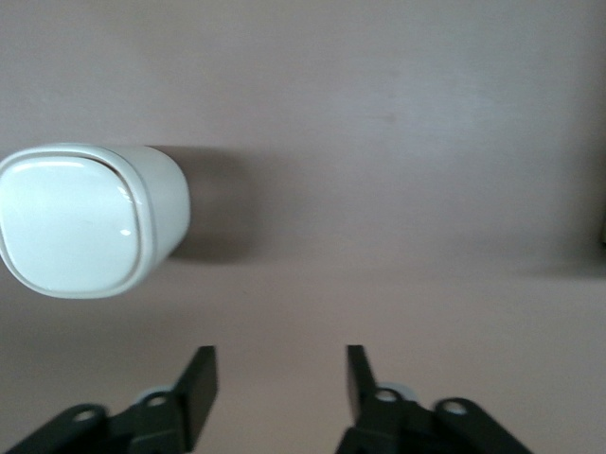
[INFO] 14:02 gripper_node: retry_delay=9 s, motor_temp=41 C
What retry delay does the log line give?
The log line gives a retry delay of 9 s.

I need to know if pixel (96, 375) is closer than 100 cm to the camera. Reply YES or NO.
YES

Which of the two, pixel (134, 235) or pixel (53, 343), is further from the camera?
The farther one is pixel (53, 343).

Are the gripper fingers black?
Yes, they're black.

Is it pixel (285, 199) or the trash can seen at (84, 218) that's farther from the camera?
Pixel (285, 199) sits farther back.

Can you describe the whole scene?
A shiny white object with a rounded-square top stands at the left on a plain greyish-beige surface, casting a shadow to its right. Two black gripper fingers reach in from the bottom, and a dark shape is just visible at the right edge.

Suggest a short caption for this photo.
Gripper above a plain surface

